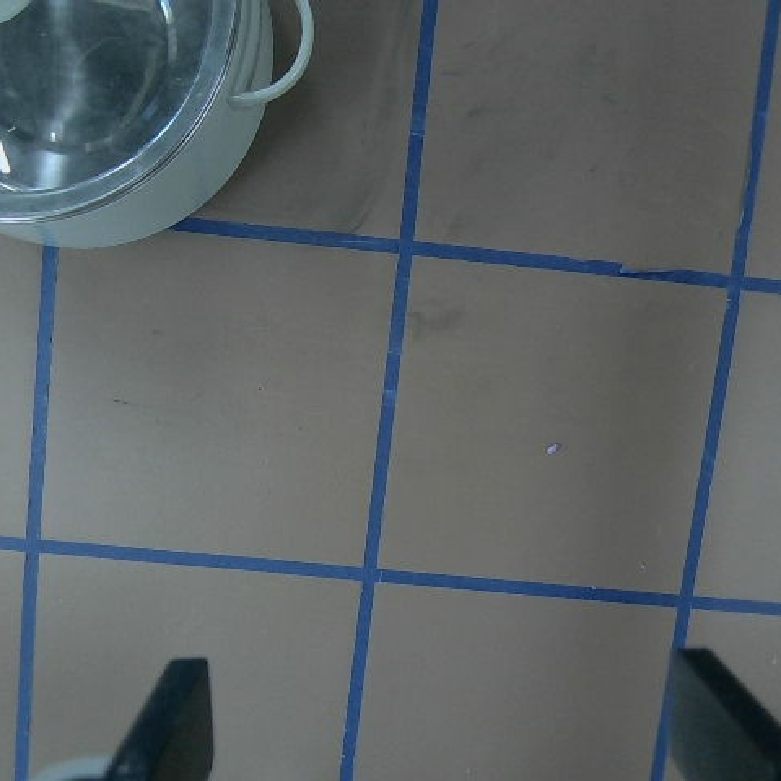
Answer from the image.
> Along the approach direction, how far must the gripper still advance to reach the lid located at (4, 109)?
320 millimetres.
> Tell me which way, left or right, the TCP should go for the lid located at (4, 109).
Left.
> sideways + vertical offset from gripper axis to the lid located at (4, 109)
Left: 242 millimetres / up: 202 millimetres.
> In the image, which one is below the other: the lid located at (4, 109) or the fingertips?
The fingertips.
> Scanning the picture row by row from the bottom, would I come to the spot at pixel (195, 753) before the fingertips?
Yes.
